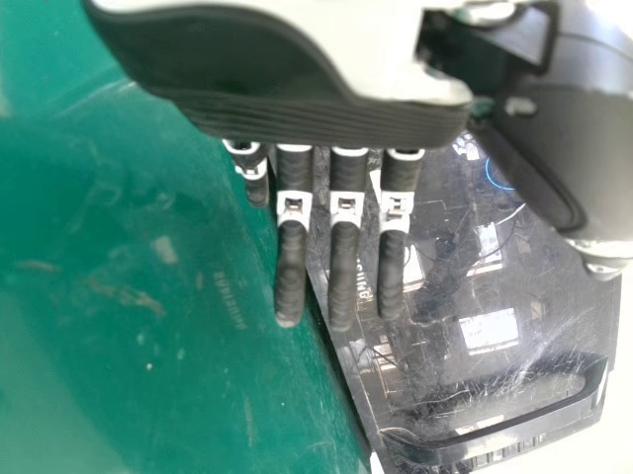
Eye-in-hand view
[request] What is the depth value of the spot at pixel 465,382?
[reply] 0.280m
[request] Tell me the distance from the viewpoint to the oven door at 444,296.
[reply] 0.258m
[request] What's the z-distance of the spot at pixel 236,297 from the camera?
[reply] 0.157m
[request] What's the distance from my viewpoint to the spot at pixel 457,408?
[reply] 0.286m
